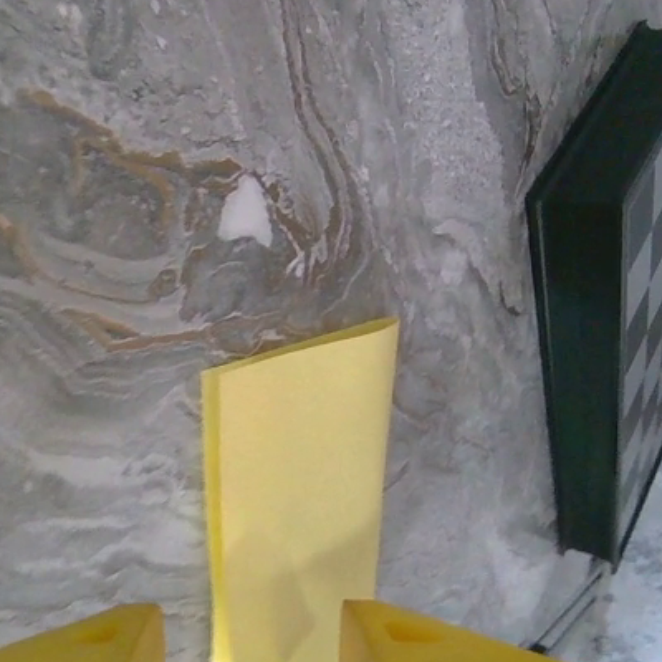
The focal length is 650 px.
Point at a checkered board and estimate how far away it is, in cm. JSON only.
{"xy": [616, 202], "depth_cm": 29.6}
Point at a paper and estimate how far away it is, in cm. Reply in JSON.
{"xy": [295, 416], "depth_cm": 20.8}
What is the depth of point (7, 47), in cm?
11.8
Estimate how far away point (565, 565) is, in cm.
57.2
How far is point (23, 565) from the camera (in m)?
0.147
